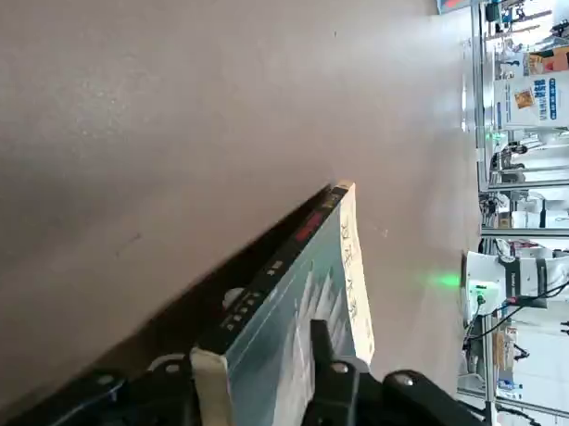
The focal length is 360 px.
Relative to the camera, is pixel (126,227) farther off than pixel (450,372)? Write 1 for yes and 0 for no.
=> 0
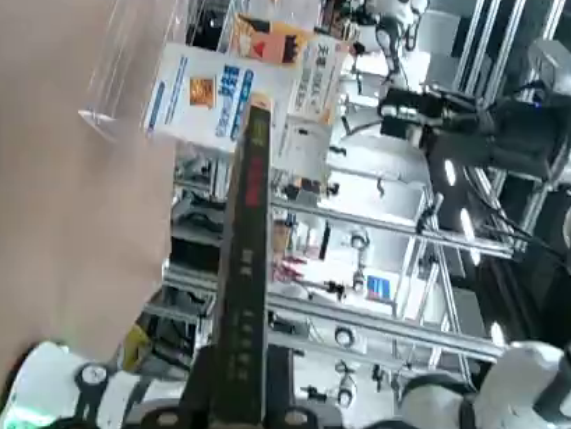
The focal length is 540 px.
Relative to the camera, is pixel (413,120) farther off than pixel (34,144)? Write 1 for yes and 0 for no.
=> 0
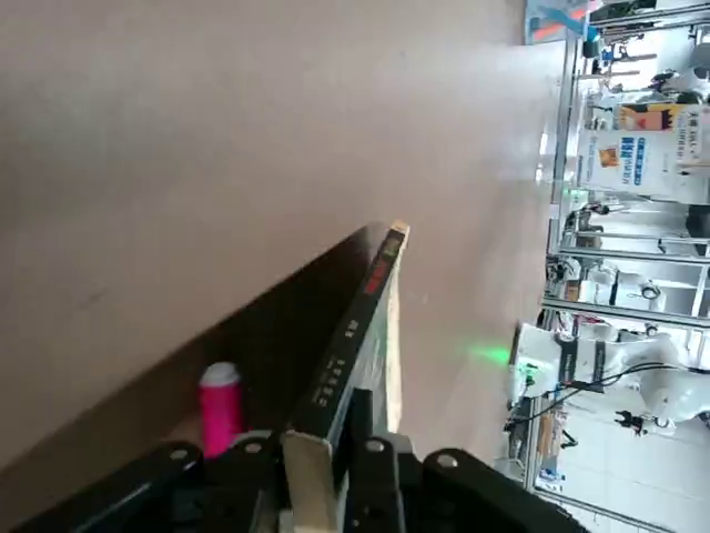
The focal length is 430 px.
Relative to the camera, is pixel (376,98) farther off than pixel (241,253)? Write 1 for yes and 0 for no.
=> 1
